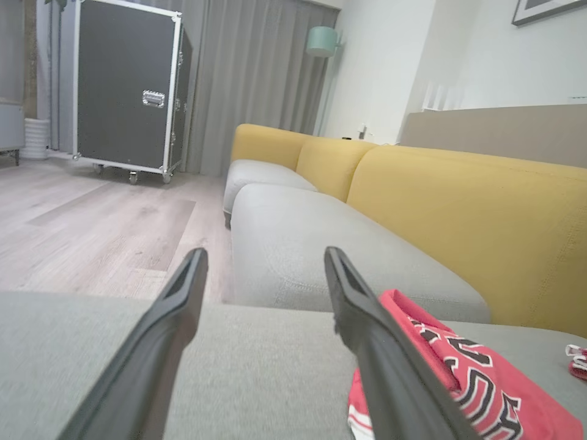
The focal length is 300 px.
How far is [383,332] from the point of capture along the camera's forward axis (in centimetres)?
7.2

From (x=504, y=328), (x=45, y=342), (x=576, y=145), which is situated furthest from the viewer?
(x=576, y=145)

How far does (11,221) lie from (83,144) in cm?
114.2

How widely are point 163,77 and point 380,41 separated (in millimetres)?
1650

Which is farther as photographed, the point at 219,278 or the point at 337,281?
the point at 219,278

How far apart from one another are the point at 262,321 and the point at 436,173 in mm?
931

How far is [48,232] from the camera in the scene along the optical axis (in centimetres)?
123.8

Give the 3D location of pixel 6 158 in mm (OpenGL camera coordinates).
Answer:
(-2456, 537, -2291)

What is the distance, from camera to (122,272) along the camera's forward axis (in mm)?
1083

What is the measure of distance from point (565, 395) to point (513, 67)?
1693mm

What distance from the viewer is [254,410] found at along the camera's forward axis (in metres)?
0.239

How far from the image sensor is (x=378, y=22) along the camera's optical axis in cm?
243.0

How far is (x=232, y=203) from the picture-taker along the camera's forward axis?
5.752 feet

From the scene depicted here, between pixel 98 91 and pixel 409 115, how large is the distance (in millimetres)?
2170

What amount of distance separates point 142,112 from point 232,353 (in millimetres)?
2407

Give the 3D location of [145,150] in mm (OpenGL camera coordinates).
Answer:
(-1174, 560, -2297)

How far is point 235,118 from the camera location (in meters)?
3.430

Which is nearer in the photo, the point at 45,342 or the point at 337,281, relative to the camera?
the point at 337,281

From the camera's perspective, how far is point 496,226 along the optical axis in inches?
32.20

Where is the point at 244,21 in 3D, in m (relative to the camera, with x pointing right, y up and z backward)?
(-0.520, 2.120, -3.207)

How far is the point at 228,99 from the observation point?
3.364m

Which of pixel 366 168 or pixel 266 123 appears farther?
pixel 266 123

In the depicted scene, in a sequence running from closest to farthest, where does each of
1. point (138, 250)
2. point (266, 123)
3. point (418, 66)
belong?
point (138, 250), point (418, 66), point (266, 123)
